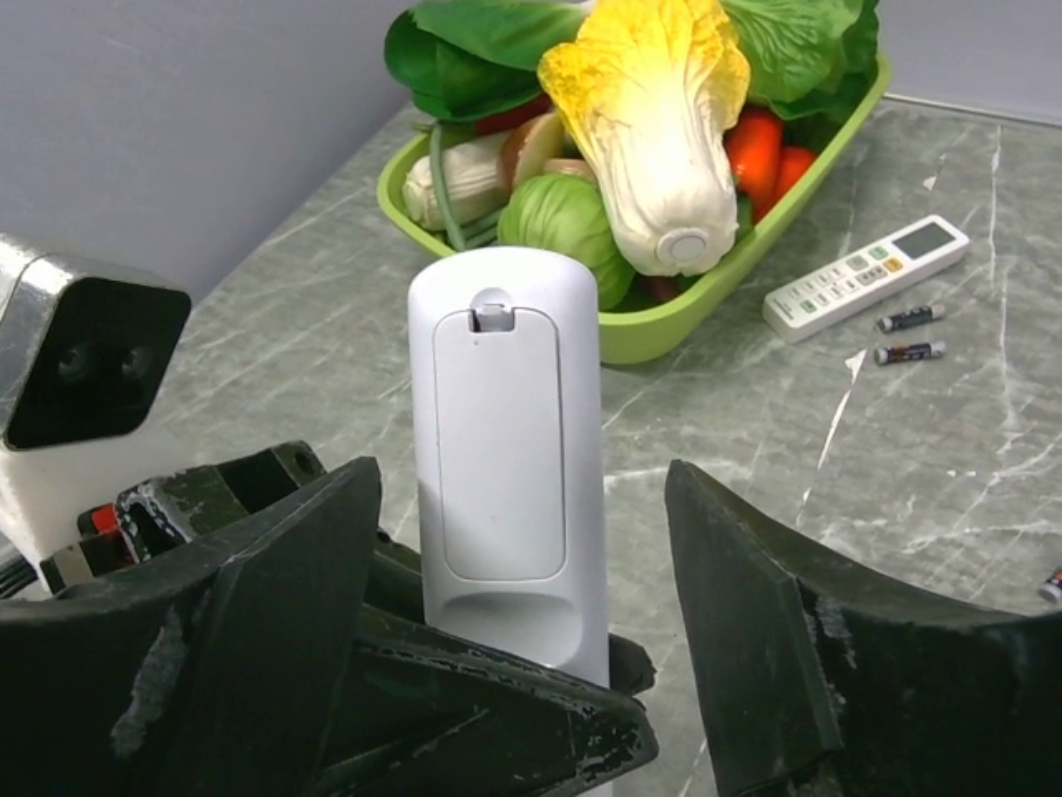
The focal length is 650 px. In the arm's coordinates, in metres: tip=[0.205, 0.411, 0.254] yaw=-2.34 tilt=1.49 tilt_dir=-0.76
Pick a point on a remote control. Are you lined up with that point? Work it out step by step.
Remote control: at (501, 450)
Spot straight below the gripper: (520, 475)
Error right in the picture ≈ -0.003 m
Error up in the picture ≈ 0.003 m
Picture right, in the arm's axes = (cos(yaw), sin(yaw)) = (cos(-2.34), sin(-2.34)) = (-0.696, -0.718)
Picture up, in the arm's axes = (-sin(yaw), cos(yaw)) = (0.718, -0.696)
Move = error right × picture right + error up × picture up = -0.003 × (-0.696, -0.718) + 0.003 × (0.718, -0.696) = (0.004, 0.000) m
New position = tip + move = (0.205, 0.411) + (0.004, 0.000) = (0.209, 0.411) m
Distance to move = √(0.004² + 0.000²) = 0.004 m
Lined up (within 0.02 m)? 0.004 < 0.02, so yes
